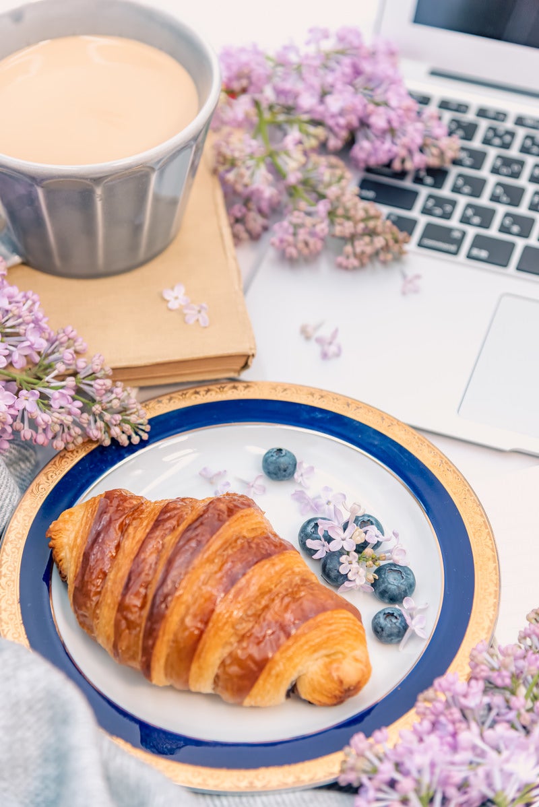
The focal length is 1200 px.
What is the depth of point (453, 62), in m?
0.646
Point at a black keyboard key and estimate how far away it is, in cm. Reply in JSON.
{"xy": [387, 194], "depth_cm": 62.0}
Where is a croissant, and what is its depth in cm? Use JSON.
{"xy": [207, 598], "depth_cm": 46.4}
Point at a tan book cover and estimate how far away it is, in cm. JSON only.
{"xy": [146, 312], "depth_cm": 55.3}
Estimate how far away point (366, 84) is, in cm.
62.2
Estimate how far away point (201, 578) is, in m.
0.466
